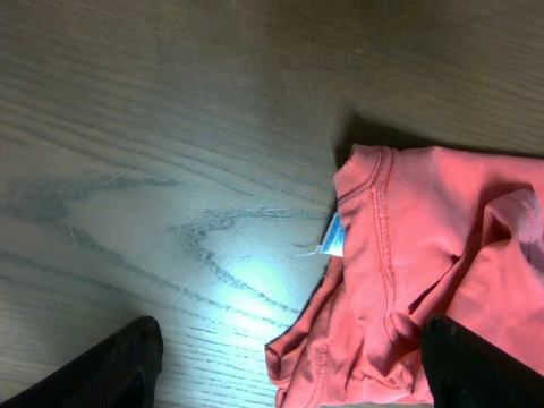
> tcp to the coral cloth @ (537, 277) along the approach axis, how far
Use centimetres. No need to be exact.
11
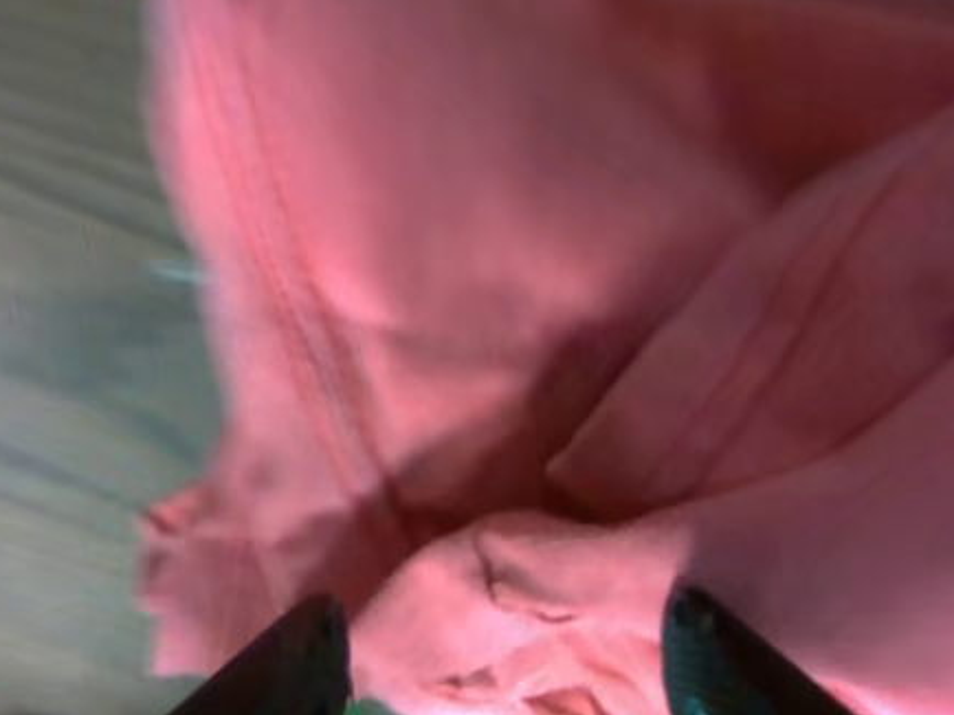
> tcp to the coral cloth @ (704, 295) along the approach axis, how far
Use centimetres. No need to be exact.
3
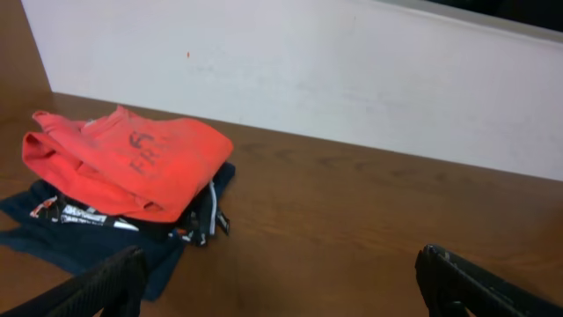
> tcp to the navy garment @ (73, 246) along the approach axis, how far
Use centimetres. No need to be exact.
23
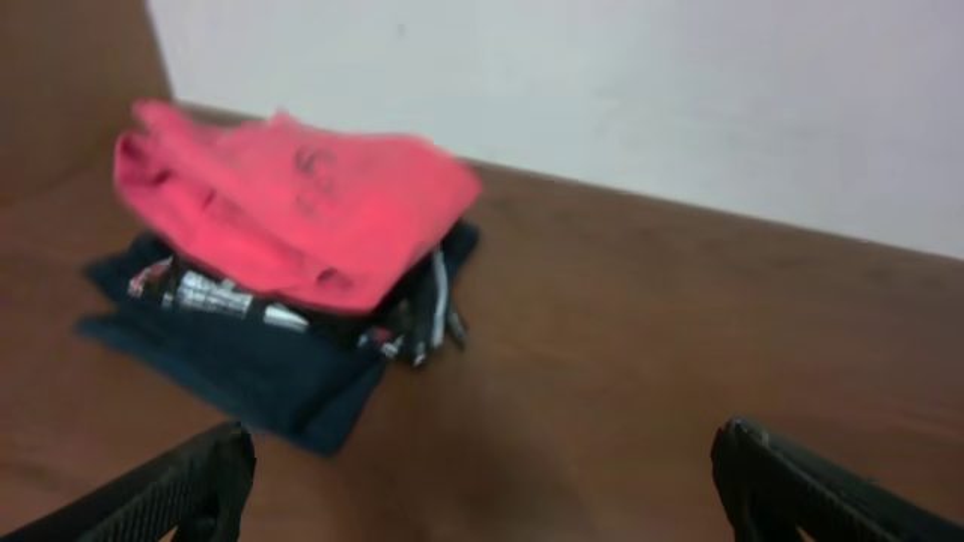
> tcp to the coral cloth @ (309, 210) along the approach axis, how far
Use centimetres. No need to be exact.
26
